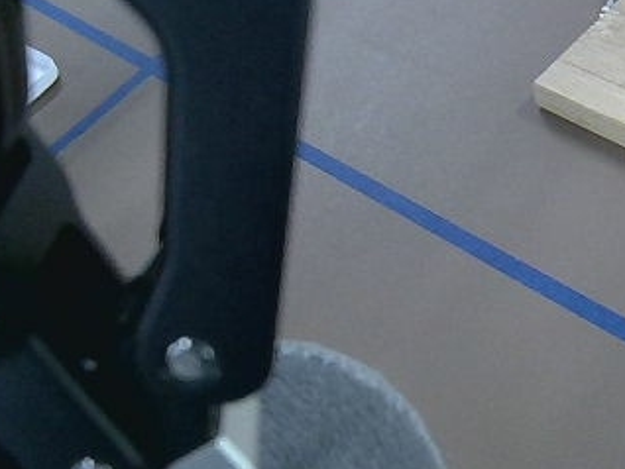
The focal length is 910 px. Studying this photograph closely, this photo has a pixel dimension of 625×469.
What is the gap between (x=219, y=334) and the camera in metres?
0.104

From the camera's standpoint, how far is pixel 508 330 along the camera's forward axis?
40.0cm

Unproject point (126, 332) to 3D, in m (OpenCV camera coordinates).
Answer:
(-0.022, 0.012, 0.109)

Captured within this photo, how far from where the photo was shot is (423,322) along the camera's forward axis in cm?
41.7

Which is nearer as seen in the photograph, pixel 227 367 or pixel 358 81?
pixel 227 367

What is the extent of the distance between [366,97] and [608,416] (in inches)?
9.48

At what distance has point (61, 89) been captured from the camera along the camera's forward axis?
0.615 meters

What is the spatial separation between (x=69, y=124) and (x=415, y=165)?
23.5 centimetres

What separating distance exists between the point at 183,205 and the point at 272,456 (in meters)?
0.076

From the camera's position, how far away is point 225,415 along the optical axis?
0.373ft

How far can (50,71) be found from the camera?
625mm

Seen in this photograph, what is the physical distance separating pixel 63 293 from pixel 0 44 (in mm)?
29

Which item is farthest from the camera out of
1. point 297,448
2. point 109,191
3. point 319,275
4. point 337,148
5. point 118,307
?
point 109,191

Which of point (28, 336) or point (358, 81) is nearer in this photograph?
point (28, 336)

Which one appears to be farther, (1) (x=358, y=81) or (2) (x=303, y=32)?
(1) (x=358, y=81)

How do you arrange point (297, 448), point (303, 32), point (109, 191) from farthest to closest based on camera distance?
point (109, 191) > point (297, 448) > point (303, 32)

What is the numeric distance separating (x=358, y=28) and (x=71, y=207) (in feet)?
1.513

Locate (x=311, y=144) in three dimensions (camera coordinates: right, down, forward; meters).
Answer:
(0.000, -0.050, 0.513)

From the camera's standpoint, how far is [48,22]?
26.36 inches

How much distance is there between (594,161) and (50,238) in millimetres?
374

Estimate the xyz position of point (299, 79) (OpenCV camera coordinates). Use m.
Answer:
(-0.001, -0.015, 0.089)

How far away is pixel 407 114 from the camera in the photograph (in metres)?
0.504

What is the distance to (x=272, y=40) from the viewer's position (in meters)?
0.086
